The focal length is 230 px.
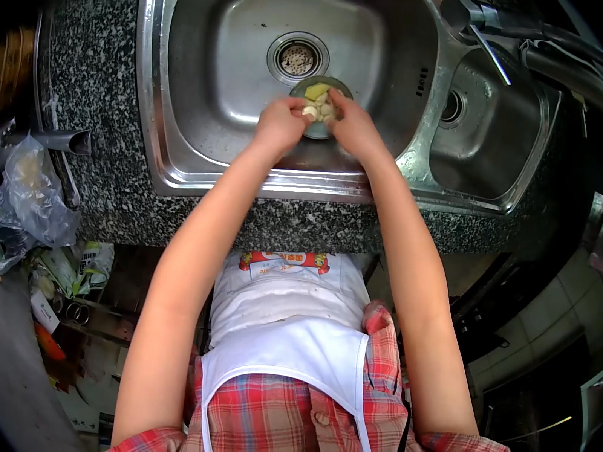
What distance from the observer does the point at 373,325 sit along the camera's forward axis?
0.281 meters

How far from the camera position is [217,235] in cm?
23.8

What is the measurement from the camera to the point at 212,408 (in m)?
0.138

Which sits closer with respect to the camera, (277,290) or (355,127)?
(355,127)

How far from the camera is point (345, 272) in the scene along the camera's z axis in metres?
0.459

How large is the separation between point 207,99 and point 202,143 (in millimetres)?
113

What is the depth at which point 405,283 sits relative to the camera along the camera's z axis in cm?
25.2

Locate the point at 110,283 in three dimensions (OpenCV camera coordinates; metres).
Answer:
(-0.802, 0.233, 0.707)

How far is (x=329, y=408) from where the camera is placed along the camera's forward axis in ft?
0.448

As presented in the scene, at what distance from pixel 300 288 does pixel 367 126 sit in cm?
27.9

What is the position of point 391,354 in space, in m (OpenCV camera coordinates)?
(0.102, 0.143, 0.217)

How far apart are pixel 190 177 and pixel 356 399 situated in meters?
0.323

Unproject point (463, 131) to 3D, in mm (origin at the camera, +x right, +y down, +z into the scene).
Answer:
(390, -233, 425)

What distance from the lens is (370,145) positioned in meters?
0.274

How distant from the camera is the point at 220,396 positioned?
0.148 meters

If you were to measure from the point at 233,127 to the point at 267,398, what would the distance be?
0.400 meters

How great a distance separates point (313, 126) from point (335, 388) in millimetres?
383

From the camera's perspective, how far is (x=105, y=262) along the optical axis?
29.66 inches

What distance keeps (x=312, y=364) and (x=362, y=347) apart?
0.283 feet
